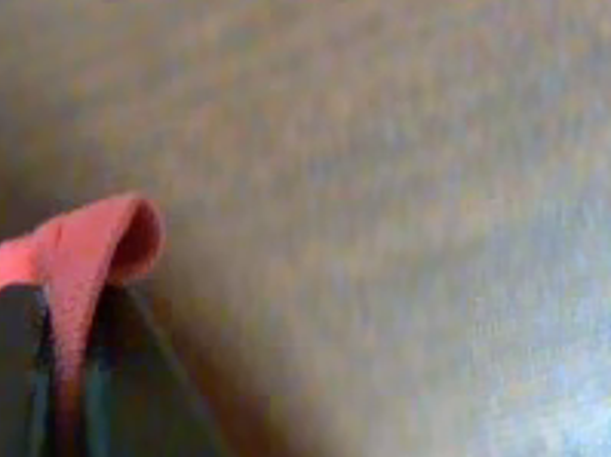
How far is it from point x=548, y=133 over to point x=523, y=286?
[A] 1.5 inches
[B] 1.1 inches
[B] 1.1 inches
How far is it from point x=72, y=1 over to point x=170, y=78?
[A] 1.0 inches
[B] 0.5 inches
[A] 1.0 inches
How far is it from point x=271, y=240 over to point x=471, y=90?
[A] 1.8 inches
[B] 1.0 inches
[A] 1.8 inches
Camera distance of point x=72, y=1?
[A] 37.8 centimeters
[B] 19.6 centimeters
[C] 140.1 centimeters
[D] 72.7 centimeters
[B] 19.6 centimeters
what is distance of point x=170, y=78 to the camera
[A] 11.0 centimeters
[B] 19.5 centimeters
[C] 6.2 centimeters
[B] 19.5 centimeters
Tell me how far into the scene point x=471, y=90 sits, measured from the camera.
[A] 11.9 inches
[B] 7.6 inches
[B] 7.6 inches
